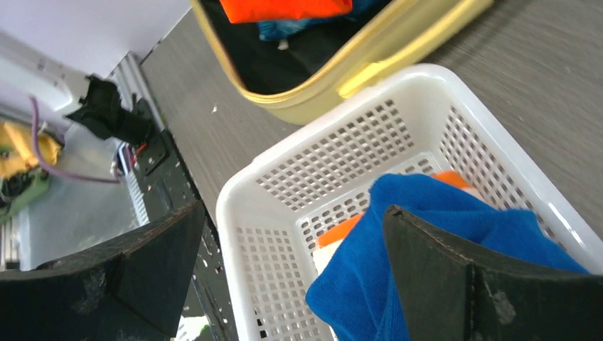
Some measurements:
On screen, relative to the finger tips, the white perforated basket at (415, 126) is higher.
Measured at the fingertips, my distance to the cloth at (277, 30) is 37.9 centimetres.
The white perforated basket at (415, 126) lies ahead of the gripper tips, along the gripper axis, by 15.5 centimetres.
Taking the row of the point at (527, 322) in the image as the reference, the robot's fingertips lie above it.
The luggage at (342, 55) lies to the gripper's right.
